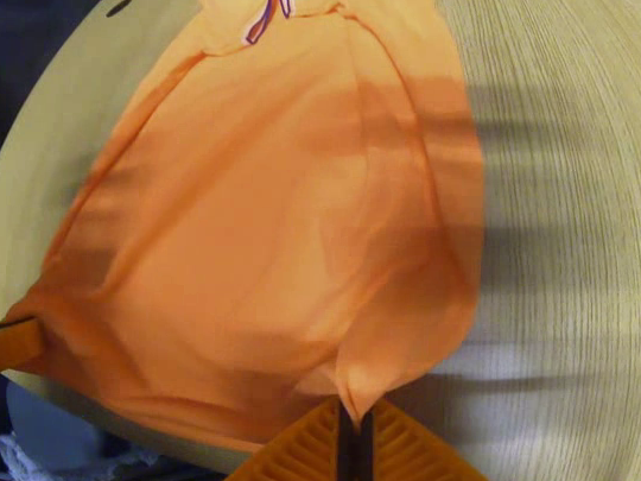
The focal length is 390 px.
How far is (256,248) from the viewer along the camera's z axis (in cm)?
19.8

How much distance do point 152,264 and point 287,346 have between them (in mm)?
105

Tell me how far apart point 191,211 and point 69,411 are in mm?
219

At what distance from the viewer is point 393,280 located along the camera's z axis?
6.59 inches

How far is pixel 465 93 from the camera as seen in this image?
0.631 feet

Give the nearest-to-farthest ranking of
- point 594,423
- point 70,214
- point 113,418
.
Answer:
point 594,423
point 113,418
point 70,214

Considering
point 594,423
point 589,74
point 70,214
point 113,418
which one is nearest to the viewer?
point 594,423

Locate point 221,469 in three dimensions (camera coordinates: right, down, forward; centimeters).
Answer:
(-6.0, 14.9, 17.7)

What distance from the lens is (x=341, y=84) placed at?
0.217 metres

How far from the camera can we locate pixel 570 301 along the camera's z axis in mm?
143

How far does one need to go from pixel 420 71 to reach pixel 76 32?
65.4cm

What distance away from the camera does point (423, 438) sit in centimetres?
10.9

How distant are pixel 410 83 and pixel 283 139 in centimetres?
8.3

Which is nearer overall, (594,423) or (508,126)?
(594,423)

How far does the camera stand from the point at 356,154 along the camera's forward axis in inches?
7.74

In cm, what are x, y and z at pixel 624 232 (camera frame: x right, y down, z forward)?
(14.7, -0.5, 14.2)

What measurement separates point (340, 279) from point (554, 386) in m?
0.115

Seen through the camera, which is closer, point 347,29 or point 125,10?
point 347,29

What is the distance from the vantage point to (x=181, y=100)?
257mm

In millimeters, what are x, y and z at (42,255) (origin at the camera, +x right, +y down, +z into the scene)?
(-256, 14, 281)

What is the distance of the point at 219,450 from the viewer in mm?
181

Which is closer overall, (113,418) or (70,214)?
(113,418)

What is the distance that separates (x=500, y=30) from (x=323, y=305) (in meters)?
0.233
